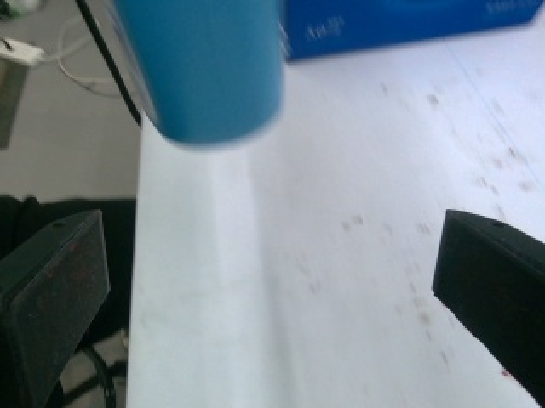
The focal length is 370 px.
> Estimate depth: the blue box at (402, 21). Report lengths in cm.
35.1 cm
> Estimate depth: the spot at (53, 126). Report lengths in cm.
128.9 cm
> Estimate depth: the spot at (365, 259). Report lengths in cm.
25.8 cm
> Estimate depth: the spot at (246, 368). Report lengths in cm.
22.2 cm
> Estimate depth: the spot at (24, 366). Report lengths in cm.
5.7 cm
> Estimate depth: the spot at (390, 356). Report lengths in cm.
22.6 cm
